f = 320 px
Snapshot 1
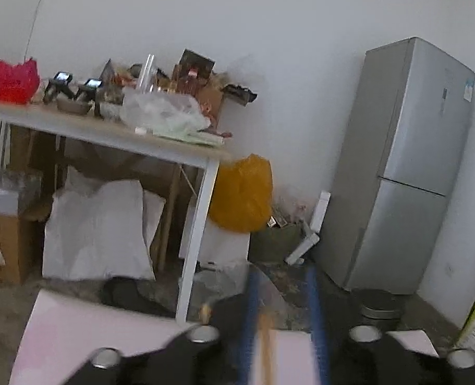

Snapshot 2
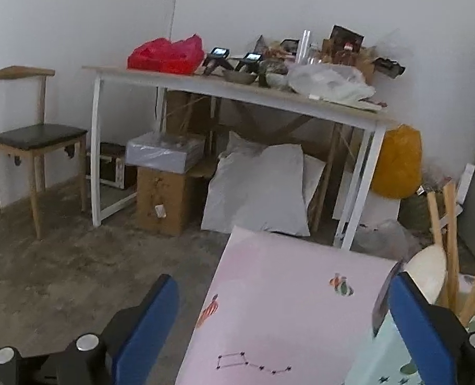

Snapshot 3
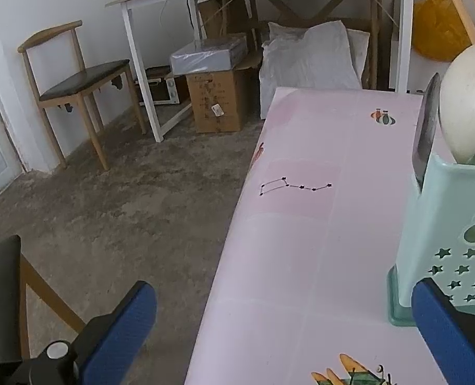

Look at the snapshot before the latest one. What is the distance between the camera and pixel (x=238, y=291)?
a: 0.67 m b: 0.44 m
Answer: b
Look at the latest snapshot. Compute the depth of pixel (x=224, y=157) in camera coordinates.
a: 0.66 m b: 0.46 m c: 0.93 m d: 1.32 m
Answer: d
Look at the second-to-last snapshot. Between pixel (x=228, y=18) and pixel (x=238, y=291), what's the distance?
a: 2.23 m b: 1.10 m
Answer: a
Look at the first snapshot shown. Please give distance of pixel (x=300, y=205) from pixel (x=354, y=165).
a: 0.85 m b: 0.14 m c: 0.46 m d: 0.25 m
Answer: c
